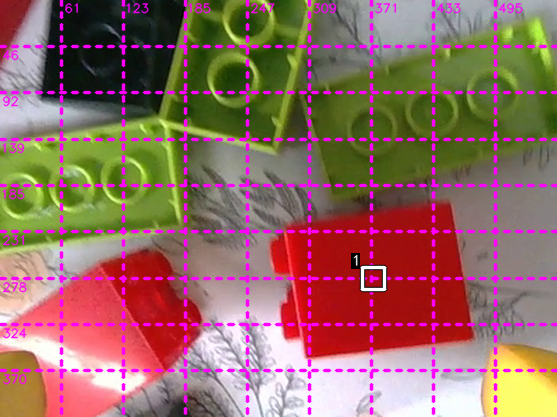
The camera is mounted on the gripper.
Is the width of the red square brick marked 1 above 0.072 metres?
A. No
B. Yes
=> A. No
